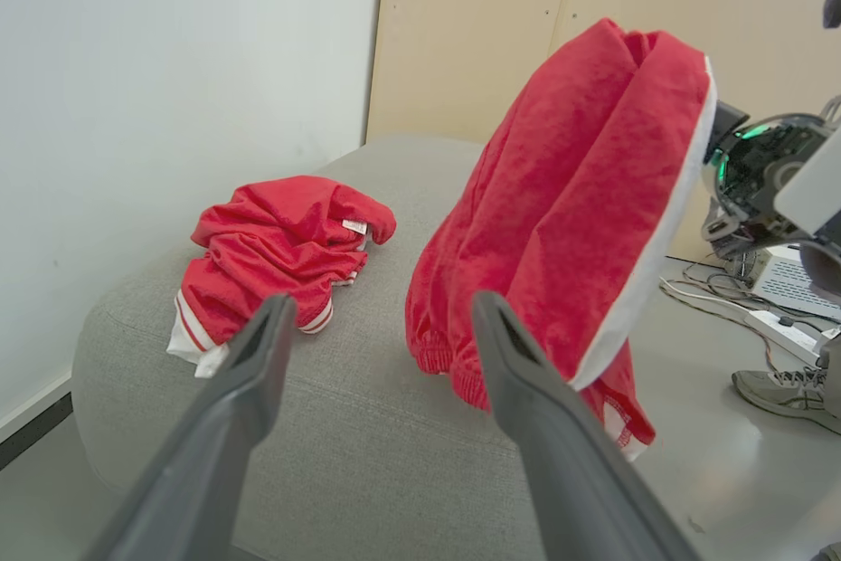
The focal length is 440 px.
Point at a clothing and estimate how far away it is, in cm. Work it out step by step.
Position in the image: (286, 236)
Opposite edges: (196, 363), (329, 179)
Apparent span = √((329 − 196)² + (363 − 179)²) = 227 px
Actual span ≈ 22.2 cm
Depth = focal length × actual span ÷ apparent span = 440 × 22.2 ÷ 227 = 43.0 cm
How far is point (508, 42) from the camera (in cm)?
130.7
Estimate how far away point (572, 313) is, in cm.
19.0
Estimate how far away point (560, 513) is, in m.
0.065
